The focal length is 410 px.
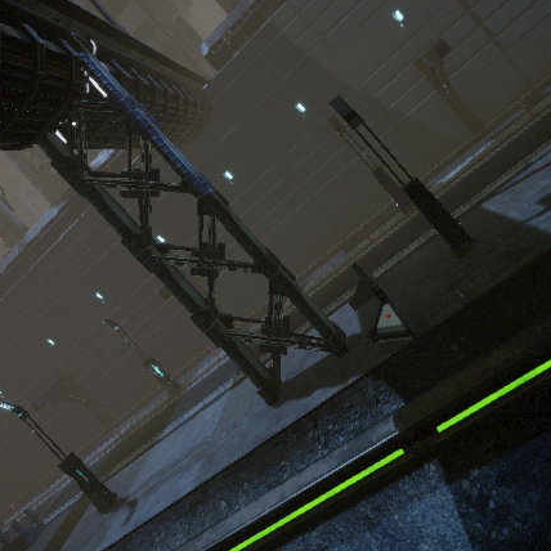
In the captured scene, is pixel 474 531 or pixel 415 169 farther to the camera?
pixel 415 169

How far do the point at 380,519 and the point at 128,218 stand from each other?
9.78 metres

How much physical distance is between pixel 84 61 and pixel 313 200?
15936mm

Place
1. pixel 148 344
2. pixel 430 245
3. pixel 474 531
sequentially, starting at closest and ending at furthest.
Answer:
pixel 474 531, pixel 430 245, pixel 148 344

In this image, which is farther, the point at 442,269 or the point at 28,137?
the point at 442,269

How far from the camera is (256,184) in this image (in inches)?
939

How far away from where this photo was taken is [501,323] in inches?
372

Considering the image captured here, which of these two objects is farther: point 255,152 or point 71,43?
point 255,152

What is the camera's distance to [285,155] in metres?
23.2

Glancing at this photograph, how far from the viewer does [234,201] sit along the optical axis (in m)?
24.3

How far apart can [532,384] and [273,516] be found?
615cm

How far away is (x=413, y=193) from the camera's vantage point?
37.2 feet

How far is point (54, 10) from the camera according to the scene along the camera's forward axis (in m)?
9.62

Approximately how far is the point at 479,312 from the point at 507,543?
4539mm

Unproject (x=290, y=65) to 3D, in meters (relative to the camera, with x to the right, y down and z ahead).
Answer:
(0.78, -11.60, 21.65)

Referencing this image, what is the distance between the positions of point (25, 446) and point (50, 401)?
8.36 meters

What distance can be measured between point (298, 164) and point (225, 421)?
14.8 metres

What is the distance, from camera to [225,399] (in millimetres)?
16428

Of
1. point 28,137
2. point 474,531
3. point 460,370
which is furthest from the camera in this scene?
point 28,137

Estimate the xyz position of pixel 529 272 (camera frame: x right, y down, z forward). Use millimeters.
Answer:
(5437, -134, 9370)

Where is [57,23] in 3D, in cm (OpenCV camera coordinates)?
(-554, -639, 945)

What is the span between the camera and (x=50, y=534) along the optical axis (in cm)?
1875

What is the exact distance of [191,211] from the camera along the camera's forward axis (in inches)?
984
